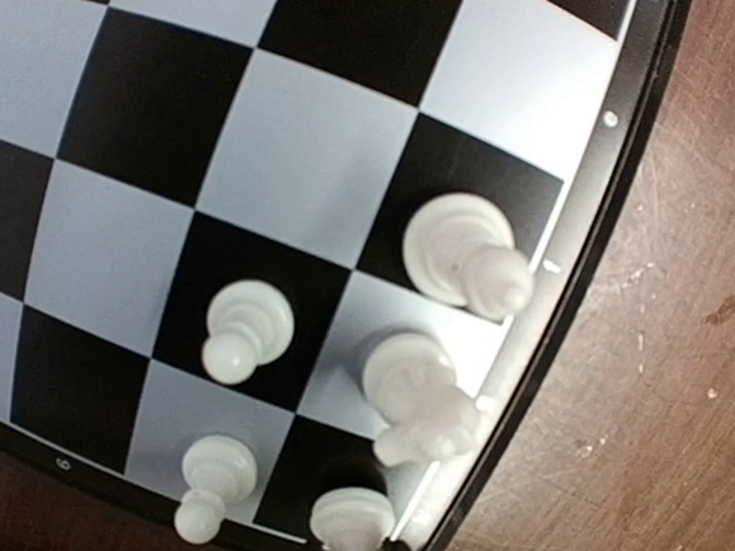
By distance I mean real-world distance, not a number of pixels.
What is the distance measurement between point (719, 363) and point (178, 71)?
0.155 m

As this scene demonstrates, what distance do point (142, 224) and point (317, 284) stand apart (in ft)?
0.116

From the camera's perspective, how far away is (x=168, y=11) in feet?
0.267

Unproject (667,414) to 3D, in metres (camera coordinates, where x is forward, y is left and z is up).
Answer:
(0.124, -0.086, -0.038)

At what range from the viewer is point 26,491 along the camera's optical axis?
0.118 m

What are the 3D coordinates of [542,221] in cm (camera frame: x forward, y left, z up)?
(9.4, -3.4, 1.1)

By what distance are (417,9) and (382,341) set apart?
0.206 feet

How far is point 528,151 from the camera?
9.1 cm

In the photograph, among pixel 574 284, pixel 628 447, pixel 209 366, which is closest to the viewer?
pixel 209 366

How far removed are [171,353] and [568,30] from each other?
3.96 inches

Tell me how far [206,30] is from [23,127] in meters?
0.042

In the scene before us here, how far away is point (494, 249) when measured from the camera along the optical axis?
6.4 cm

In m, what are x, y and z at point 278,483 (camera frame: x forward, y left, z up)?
(0.102, 0.019, -0.045)

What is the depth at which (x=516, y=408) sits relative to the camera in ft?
0.335

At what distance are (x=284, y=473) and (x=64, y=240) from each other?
67 millimetres

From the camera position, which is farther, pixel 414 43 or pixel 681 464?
pixel 681 464

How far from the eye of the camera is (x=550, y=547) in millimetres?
131

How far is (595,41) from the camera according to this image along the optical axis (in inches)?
3.42

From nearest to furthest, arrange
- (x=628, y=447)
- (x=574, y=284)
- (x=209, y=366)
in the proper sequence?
(x=209, y=366) < (x=574, y=284) < (x=628, y=447)

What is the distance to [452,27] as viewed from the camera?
0.280 feet

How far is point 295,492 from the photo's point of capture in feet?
0.338

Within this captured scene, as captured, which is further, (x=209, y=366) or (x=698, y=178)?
(x=698, y=178)

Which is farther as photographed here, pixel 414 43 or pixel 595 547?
pixel 595 547
